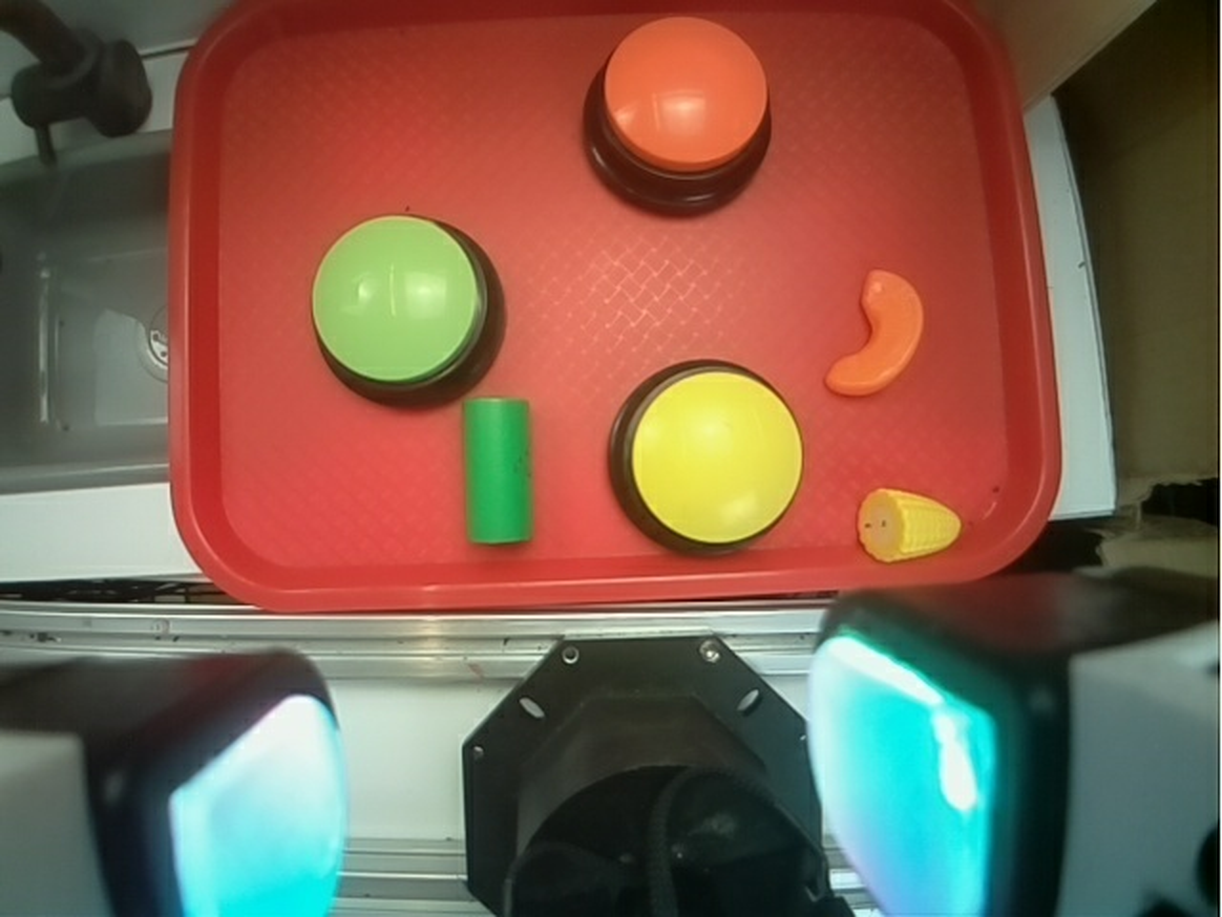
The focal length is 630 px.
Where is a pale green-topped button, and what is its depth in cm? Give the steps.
Location: (398, 304)
Opposite edges: (314, 299), (484, 299)
Apparent span = 484 - 314 = 170 px
Real span: about 7.4 cm
Distance = focal length * real span / apparent span = 630 * 7.4 / 170 = 27.4 cm
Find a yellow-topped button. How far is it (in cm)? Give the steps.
Location: (713, 455)
Opposite edges: (716, 369), (716, 543)
Apparent span = 543 - 369 = 174 px
Real span: about 7.3 cm
Distance = focal length * real span / apparent span = 630 * 7.3 / 174 = 26.4 cm
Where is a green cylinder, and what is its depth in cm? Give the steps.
Location: (501, 469)
Opposite edges: (496, 397), (500, 542)
Apparent span = sqrt((500 - 496)^2 + (542 - 397)^2) = 145 px
Real span: about 6.3 cm
Distance = focal length * real span / apparent span = 630 * 6.3 / 145 = 27.4 cm
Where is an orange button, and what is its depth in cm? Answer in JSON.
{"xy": [684, 104], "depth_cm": 26.3}
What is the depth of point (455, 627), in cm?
28.9
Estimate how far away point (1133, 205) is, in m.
0.289
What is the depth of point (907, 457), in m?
0.295
